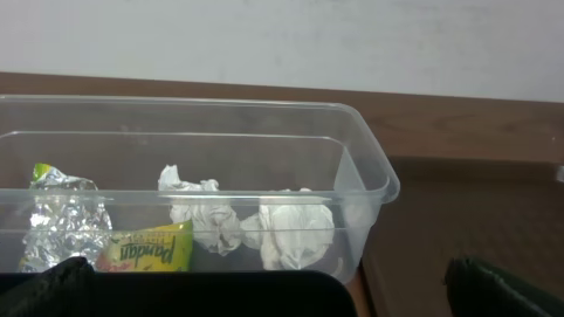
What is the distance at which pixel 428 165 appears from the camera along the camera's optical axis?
1.475ft

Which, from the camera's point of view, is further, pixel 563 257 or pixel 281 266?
pixel 563 257

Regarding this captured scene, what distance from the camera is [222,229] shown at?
0.820ft

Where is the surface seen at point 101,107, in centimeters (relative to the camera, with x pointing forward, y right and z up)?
(31.8, -15.5, 4.4)

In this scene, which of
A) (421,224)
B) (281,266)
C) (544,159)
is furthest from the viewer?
(544,159)

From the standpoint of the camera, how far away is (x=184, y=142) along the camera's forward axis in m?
0.345

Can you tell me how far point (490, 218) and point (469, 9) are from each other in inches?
13.53

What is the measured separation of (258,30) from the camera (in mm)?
569

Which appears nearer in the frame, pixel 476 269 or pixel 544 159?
pixel 476 269

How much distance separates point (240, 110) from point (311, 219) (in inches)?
5.07

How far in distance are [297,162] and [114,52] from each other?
386 millimetres

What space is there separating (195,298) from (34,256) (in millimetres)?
109

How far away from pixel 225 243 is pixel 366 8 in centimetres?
44.2

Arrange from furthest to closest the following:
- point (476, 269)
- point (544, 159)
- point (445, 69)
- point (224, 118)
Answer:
point (445, 69) → point (544, 159) → point (224, 118) → point (476, 269)

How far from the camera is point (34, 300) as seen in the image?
72 millimetres

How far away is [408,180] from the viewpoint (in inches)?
16.74

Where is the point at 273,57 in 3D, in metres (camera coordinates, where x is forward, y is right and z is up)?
(0.593, -0.015, 0.159)

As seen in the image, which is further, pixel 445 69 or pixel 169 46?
pixel 445 69

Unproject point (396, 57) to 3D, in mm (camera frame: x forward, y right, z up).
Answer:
(602, 180, 160)

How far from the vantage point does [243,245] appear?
262 millimetres

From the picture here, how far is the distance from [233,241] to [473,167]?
324mm

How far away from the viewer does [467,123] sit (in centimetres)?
56.4

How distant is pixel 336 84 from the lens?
0.622 metres
